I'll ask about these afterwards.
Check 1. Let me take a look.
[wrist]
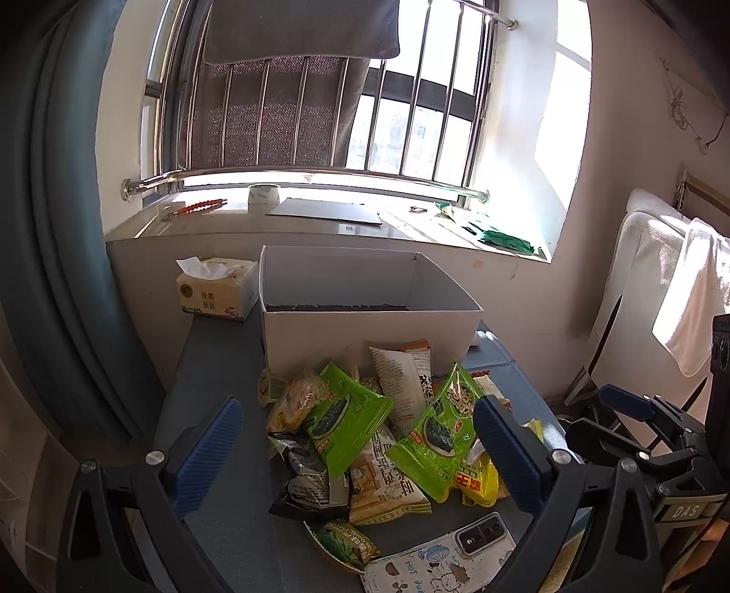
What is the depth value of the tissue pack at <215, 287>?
It's about 41.6 centimeters away.
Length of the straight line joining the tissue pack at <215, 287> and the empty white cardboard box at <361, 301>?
Close to 27.2 centimeters.
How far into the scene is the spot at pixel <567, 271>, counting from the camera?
70.3 centimeters, roughly.
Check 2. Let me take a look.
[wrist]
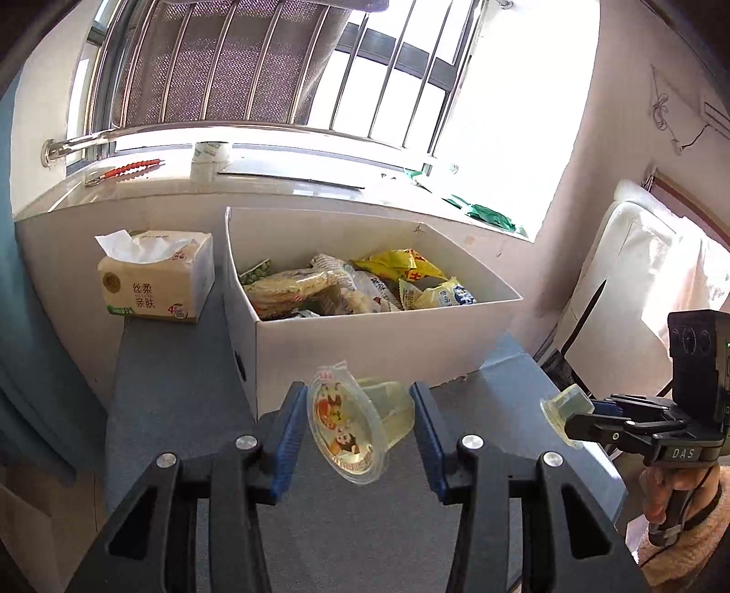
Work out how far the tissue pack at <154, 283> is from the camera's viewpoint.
Roughly 23.9 centimeters.
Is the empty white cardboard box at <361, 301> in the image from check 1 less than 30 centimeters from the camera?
Nope
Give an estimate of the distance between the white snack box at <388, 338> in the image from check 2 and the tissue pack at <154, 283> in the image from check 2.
I'd say 24.7 centimeters.
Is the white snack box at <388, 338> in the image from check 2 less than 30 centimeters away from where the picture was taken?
Yep
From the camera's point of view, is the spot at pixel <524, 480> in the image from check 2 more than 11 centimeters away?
Nope
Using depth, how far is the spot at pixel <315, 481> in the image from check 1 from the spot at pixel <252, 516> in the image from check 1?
Close to 8.5 centimeters.
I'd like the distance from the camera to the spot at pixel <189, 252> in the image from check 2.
Maybe 25.8 centimeters.
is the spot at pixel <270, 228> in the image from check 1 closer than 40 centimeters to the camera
Nope
